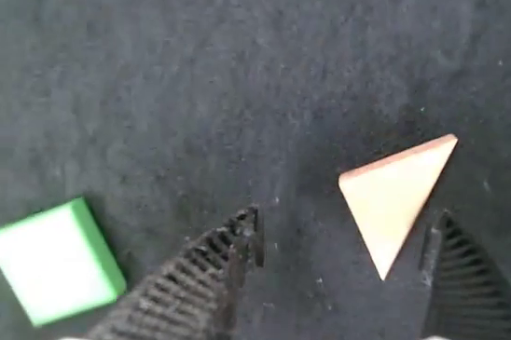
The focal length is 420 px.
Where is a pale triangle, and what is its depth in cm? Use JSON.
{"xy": [393, 197], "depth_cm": 13.2}
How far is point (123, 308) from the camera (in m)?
0.088
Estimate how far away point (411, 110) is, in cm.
12.8
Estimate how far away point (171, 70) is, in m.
0.132
